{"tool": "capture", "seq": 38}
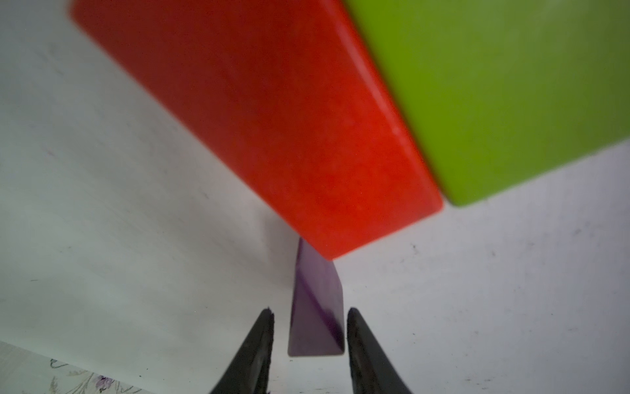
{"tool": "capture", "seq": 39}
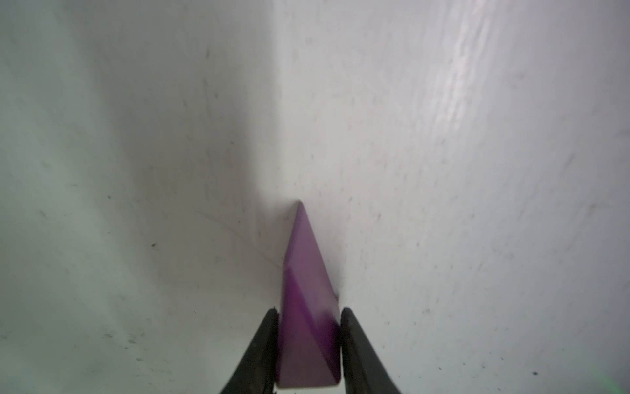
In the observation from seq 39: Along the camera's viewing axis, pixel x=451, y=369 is 12 cm out.
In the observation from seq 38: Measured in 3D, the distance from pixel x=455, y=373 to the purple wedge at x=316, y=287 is 18 cm.
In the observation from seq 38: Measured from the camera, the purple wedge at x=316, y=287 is 8 cm away.
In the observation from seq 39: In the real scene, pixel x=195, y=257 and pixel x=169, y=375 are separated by 12 cm, point to point.
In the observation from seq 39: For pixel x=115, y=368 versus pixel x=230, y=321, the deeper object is pixel x=115, y=368.
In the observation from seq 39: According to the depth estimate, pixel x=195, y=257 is 10 cm from the camera.
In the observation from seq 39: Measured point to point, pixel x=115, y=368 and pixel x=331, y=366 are 19 cm apart.
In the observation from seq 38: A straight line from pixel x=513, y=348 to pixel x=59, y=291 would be 29 cm long.
